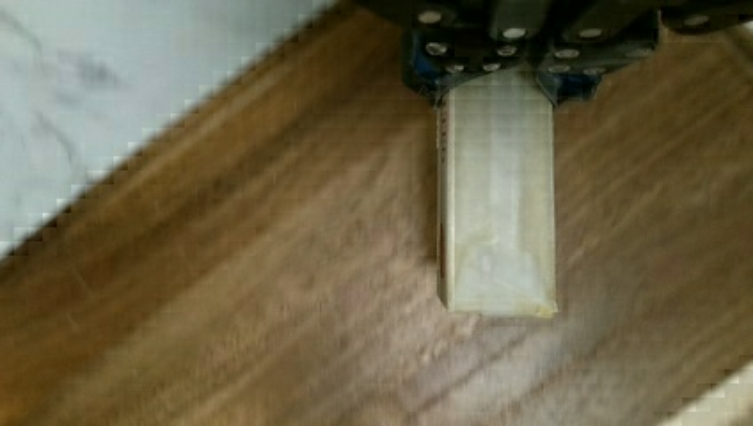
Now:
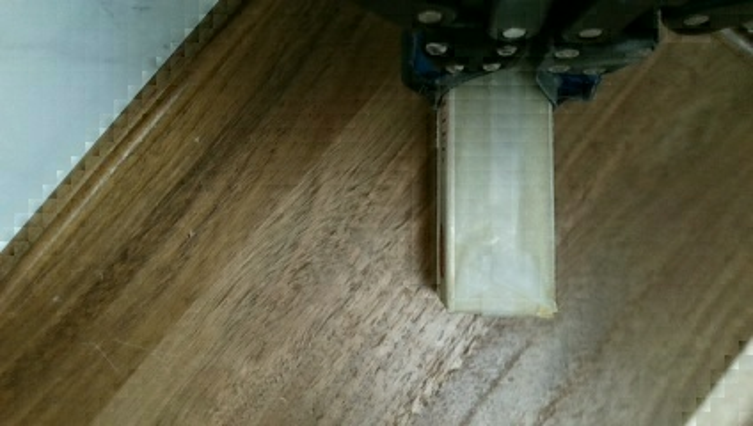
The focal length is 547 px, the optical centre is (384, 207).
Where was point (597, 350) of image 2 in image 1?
[592, 351]
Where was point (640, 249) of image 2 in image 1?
[652, 273]
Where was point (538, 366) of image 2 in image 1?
[539, 352]
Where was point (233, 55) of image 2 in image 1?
[338, 31]
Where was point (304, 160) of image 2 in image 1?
[377, 132]
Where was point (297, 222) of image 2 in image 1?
[360, 183]
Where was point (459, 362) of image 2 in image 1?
[469, 331]
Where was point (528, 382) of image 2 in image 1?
[524, 363]
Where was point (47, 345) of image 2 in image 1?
[140, 236]
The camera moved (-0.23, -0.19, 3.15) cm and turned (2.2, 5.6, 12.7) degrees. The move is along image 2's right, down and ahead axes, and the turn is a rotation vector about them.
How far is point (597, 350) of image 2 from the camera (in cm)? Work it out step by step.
Same point in image 1: (592, 351)
Lens distortion: small
With the camera's turn undone = (592, 351) rotated by (-2.2, -5.6, -12.7) degrees = (563, 326)
Shift in x = 563 - 597 = -34 px
Pixels from centre = 563 - 384 = 179 px
Depth = (focal length × move right - pixels from centre × move ahead) / shift = (547 × (-0.23) - 179 × 3.15) / (-34) = (-125.81 - 563.85) / (-34) = -689.66 / (-34) = 20.3 cm
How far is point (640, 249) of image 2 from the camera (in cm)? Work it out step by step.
Same point in image 1: (652, 273)
Lens distortion: small
With the camera's turn undone = (652, 273) rotated by (-2.2, -5.6, -12.7) degrees = (599, 238)
Shift in x = 599 - 640 = -41 px
Pixels from centre = 599 - 384 = 215 px
Depth = (focal length × move right - pixels from centre × move ahead) / shift = (547 × (-0.23) - 215 × 3.15) / (-41) = (-125.81 - 677.25) / (-41) = -803.06 / (-41) = 19.6 cm
